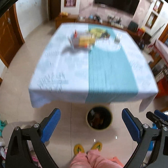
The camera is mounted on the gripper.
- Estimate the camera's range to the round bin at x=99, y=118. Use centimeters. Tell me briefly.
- Measured from the camera, the round bin at x=99, y=118 is 77.4 cm away.
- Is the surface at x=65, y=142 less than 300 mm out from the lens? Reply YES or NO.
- NO.
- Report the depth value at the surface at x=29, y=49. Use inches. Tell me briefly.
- Seen from the camera, the surface at x=29, y=49 lies at a depth of 54.4 in.
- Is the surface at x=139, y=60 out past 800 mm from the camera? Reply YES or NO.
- NO.
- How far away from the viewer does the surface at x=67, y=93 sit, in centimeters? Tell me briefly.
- The distance from the camera to the surface at x=67, y=93 is 29.0 cm.
